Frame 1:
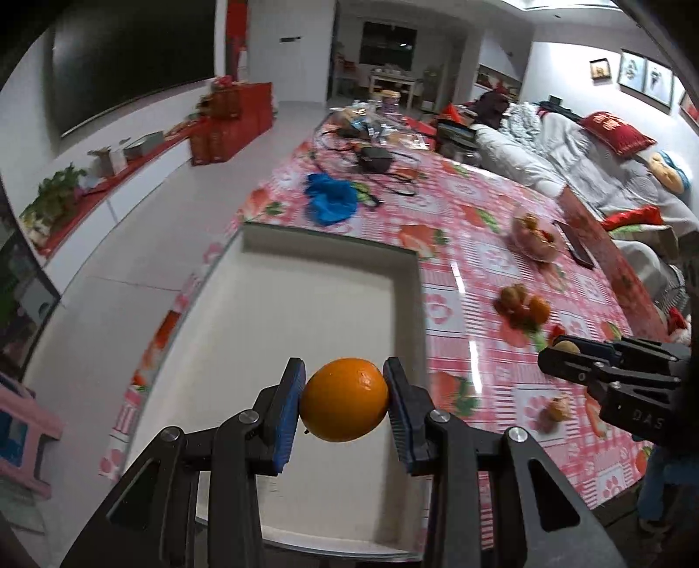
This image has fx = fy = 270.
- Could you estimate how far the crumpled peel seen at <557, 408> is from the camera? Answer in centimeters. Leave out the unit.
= 18.8
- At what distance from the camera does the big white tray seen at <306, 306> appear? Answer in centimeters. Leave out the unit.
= 26.9
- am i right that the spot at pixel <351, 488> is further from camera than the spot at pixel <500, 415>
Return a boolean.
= False
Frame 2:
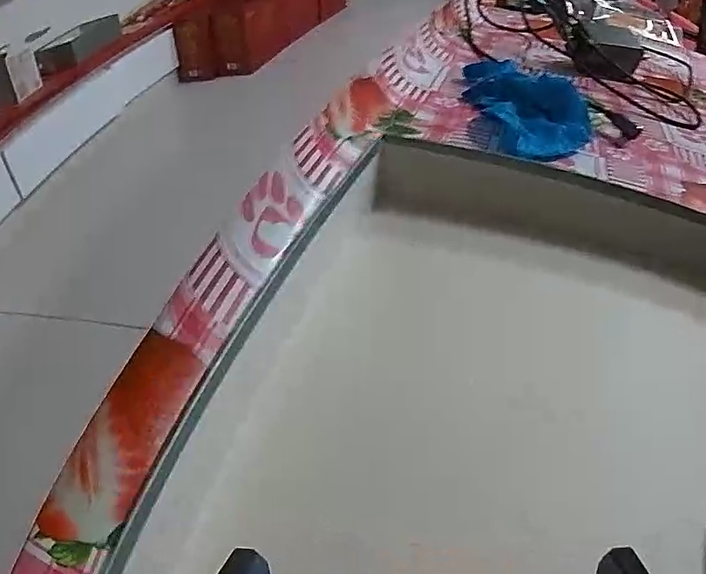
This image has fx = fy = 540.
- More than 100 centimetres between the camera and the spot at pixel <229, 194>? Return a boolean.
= True
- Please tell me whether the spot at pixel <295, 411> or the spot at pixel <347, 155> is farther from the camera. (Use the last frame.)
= spot at pixel <347, 155>
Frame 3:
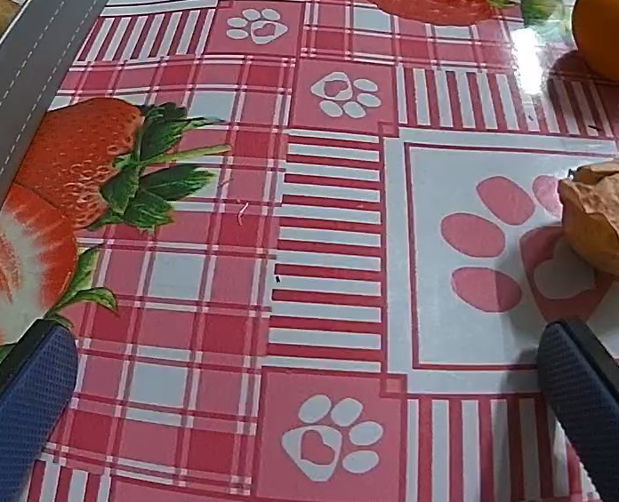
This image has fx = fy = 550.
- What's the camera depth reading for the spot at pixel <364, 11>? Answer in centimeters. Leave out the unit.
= 17.0
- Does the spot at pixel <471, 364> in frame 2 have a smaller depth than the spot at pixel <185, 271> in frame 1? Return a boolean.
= True
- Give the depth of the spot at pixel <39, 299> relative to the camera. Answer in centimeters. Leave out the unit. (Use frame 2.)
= 112.1
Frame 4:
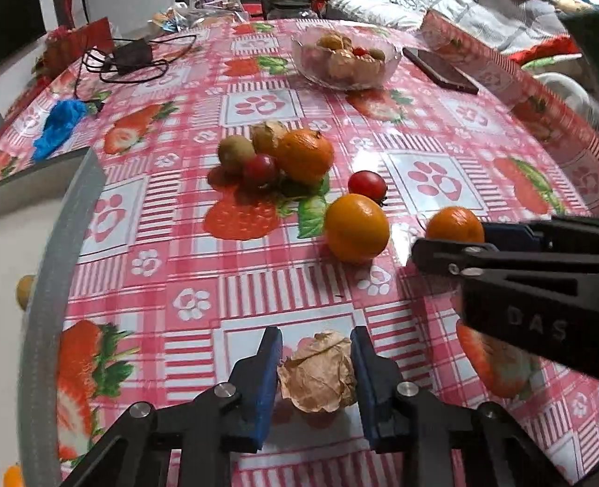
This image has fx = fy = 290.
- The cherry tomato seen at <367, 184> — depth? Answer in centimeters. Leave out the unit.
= 16.8
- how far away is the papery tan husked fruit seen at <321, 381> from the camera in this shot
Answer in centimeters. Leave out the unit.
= 9.2
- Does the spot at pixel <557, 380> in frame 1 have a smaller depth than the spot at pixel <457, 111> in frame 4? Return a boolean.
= True
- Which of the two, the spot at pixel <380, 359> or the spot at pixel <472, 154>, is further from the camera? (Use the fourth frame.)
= spot at pixel <472, 154>
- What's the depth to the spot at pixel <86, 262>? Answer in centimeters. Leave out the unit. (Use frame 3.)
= 12.7
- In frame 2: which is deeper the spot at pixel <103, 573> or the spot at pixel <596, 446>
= spot at pixel <596, 446>
